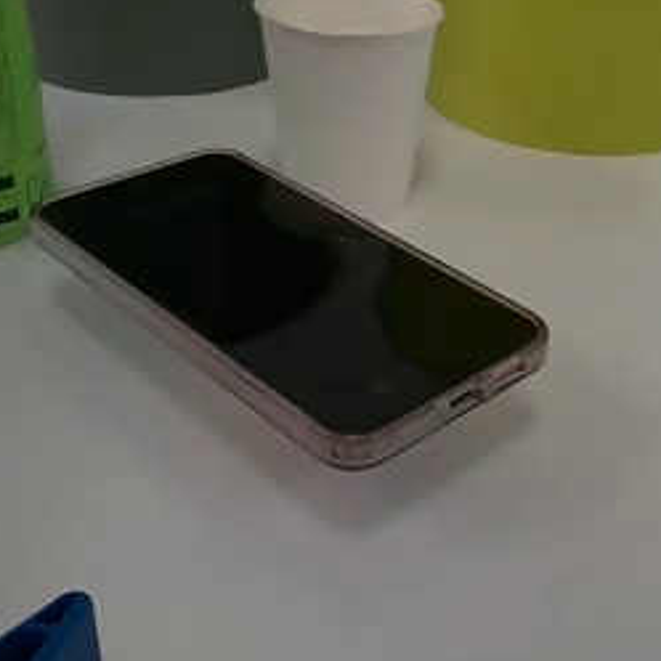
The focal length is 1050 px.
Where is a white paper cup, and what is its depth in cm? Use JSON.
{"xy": [349, 80], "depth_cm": 38.3}
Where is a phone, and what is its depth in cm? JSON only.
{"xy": [349, 341], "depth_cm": 28.2}
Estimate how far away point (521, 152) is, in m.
0.503
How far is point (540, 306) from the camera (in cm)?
38.2
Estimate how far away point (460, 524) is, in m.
0.282
